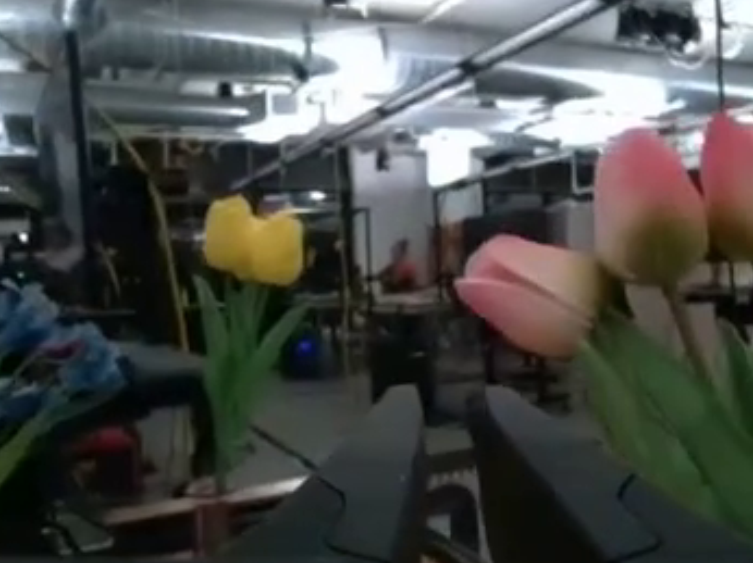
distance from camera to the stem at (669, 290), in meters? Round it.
about 0.21 m
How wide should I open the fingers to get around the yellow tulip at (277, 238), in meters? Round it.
about 0.04 m
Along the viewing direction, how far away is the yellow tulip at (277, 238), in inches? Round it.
about 18 in
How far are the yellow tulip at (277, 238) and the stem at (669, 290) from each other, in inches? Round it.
about 12 in
